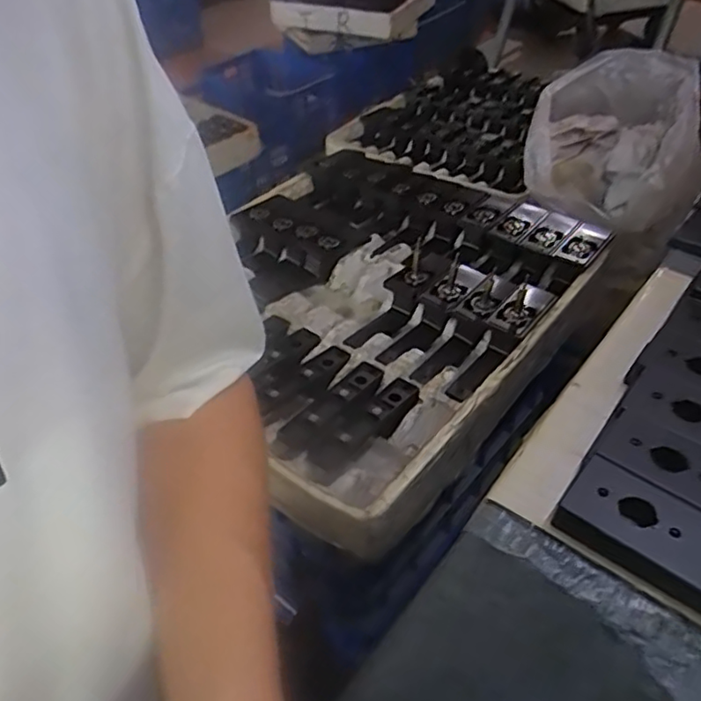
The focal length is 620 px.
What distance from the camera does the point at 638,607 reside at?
0.345 metres

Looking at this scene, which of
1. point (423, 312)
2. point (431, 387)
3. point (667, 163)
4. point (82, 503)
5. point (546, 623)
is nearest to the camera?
point (82, 503)

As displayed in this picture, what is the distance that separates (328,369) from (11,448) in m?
0.506

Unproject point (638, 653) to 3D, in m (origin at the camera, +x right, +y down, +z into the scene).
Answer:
(0.155, 0.163, 0.328)

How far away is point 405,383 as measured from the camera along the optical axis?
2.229 ft

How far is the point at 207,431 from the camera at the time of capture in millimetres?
359

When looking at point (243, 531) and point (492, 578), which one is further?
point (492, 578)

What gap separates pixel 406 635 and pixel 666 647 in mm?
140

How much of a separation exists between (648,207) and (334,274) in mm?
591

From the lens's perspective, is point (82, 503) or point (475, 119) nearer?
point (82, 503)

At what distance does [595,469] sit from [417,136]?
1179mm

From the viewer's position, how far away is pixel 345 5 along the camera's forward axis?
8.056 feet

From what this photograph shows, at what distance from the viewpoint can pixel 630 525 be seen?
1.162 ft

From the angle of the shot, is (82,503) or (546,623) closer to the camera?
(82,503)

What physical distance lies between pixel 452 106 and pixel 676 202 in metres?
0.596

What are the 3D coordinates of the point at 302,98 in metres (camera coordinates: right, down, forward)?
(-0.192, -1.011, 2.524)

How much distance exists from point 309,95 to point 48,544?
2516 mm

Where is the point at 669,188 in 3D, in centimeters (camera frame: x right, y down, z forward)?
(54.9, -27.9, 106.7)

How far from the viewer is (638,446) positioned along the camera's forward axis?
389 millimetres

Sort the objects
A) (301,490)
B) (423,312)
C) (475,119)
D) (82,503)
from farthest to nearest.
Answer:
(475,119)
(423,312)
(301,490)
(82,503)

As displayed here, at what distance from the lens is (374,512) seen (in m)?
0.546

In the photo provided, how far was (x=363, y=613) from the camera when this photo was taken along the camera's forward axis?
0.795 m

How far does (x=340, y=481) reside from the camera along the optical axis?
586 mm
